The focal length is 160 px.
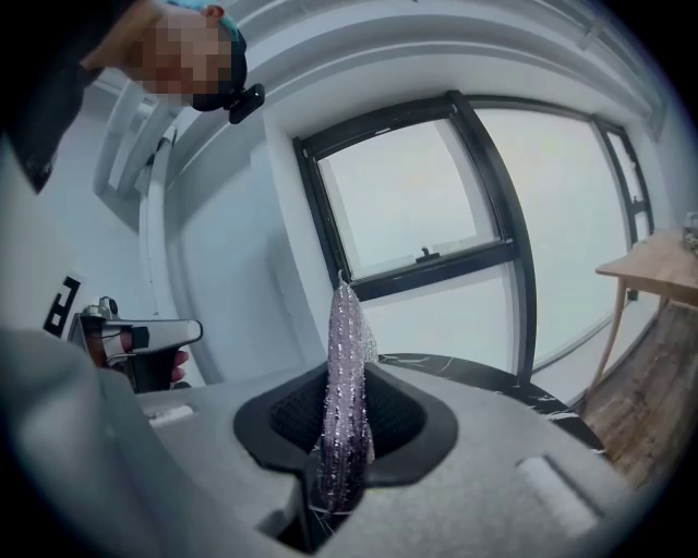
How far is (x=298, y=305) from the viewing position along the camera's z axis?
20.78 inches

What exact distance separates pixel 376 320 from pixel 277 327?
48.5 centimetres

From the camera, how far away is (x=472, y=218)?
0.671 m

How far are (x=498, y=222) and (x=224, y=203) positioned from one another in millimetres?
1247

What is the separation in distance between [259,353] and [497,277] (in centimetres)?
118.8

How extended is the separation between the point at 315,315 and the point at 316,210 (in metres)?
0.490

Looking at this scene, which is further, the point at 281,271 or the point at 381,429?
the point at 281,271

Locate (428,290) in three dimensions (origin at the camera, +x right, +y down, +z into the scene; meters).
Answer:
(0.376, 0.055, 0.752)

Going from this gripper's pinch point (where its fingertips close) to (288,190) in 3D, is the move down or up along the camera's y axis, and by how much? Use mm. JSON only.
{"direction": "up", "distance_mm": 398}

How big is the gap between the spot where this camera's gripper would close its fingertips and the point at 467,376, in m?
0.347

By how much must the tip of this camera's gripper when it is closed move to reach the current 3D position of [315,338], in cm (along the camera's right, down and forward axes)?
(-11.0, 14.7, 42.3)

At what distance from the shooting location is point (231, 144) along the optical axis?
543 mm

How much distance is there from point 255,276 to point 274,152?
49.6cm

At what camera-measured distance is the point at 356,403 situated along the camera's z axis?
0.262 ft

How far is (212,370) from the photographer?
77.1cm

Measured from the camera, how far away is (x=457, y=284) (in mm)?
714

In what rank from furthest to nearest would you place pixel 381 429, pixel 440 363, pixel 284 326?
pixel 284 326, pixel 440 363, pixel 381 429

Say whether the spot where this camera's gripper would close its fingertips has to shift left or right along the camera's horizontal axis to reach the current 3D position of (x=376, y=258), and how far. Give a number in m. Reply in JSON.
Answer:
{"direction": "right", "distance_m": 0.139}

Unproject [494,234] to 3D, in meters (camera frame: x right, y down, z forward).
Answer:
(0.705, -0.218, 0.638)

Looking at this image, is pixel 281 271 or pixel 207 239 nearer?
pixel 281 271

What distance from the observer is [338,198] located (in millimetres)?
804

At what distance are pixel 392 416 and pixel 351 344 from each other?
0.047 m

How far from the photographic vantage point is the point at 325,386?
90mm

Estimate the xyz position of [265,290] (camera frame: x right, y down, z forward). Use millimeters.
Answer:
(-322, 43, 581)

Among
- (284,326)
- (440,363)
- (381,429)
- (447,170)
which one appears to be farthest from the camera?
(447,170)

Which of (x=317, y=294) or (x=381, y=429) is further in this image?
(x=317, y=294)

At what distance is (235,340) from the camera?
66.5cm
